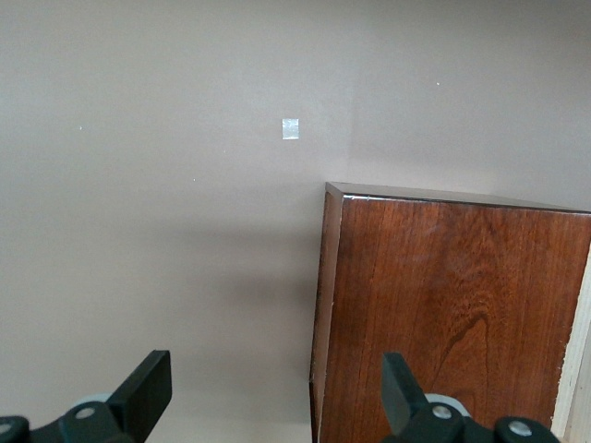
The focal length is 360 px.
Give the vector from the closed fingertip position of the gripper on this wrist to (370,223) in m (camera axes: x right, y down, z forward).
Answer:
(0.081, -0.064, 0.187)

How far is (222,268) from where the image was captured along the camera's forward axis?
57.3 cm

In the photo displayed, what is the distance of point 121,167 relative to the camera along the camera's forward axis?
545mm

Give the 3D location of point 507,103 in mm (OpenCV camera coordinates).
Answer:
(317, -184, 537)

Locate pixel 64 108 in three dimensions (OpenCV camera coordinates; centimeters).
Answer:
(-35.0, -17.5, 53.0)

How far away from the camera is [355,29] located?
517 mm

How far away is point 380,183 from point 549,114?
0.276 m

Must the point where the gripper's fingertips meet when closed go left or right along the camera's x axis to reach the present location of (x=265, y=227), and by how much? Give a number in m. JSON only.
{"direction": "left", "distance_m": 0.041}

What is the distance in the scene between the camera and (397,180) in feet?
1.819

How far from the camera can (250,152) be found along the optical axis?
0.544 meters

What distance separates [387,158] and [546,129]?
0.248 m

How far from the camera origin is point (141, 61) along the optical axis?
520 mm

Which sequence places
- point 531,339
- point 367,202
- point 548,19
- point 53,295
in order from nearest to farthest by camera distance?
point 367,202 < point 531,339 < point 548,19 < point 53,295

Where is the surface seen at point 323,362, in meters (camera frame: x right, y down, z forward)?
(0.029, 0.157, 0.409)

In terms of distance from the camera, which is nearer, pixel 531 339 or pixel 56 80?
pixel 531 339

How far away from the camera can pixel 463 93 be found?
0.534m

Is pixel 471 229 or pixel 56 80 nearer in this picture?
pixel 471 229

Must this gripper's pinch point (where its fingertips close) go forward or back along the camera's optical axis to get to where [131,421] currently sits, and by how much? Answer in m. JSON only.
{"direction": "back", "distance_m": 0.046}

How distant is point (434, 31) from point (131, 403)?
0.585 m

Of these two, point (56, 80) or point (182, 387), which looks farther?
point (182, 387)

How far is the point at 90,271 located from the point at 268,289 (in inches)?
11.34

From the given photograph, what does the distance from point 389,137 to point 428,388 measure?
34.8 cm

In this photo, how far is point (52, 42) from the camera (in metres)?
0.515

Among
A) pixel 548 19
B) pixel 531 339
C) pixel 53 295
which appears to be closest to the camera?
pixel 531 339

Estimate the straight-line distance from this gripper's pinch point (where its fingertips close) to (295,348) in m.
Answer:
0.456

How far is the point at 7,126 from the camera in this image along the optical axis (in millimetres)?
534

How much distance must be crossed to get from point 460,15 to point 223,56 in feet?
1.150
